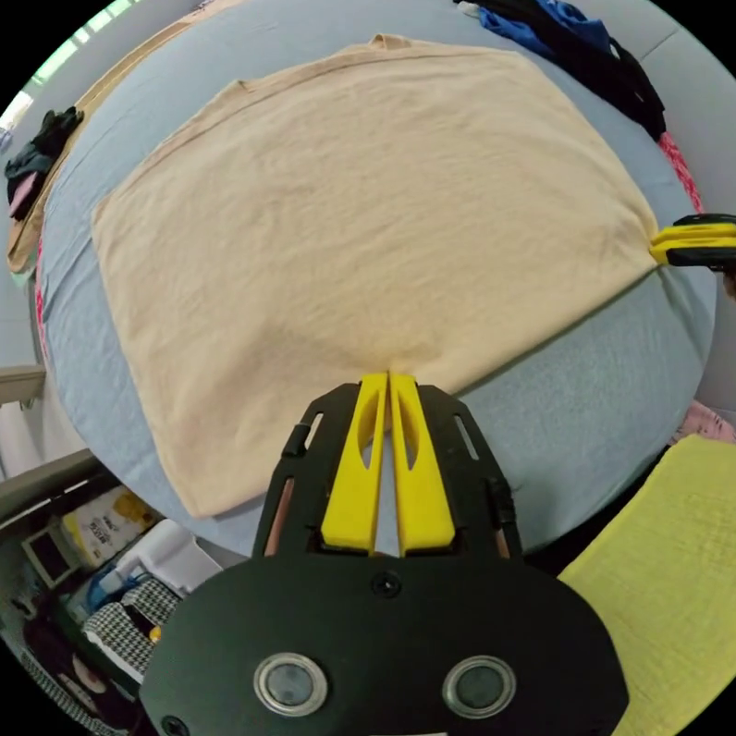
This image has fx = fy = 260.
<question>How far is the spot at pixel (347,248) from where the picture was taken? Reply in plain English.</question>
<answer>Estimated at 0.233 m.</answer>
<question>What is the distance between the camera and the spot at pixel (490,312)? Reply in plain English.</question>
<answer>Maybe 0.237 m.</answer>
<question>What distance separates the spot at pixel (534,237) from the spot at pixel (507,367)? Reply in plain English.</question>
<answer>It's about 0.149 m.</answer>
